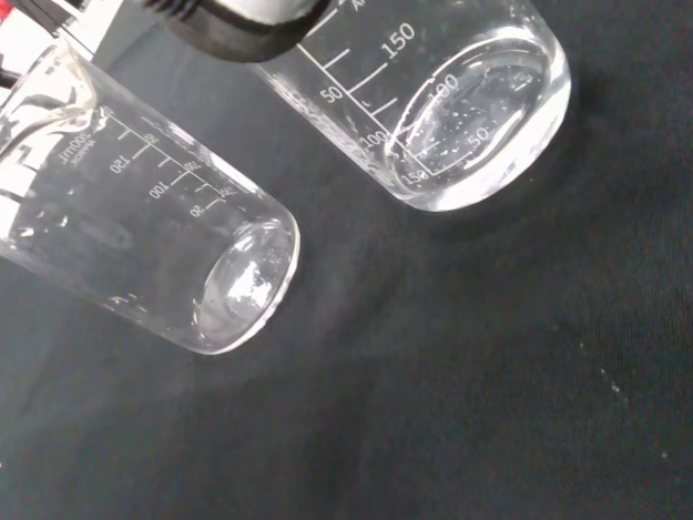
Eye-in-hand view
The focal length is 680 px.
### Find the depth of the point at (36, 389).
It's 34.5 centimetres away.

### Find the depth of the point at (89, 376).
It's 31.0 centimetres away.

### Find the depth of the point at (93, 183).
It's 19.6 centimetres away.

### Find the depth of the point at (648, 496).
It's 12.2 centimetres away.

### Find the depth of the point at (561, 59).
It's 18.2 centimetres away.

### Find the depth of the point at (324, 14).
It's 14.6 centimetres away.

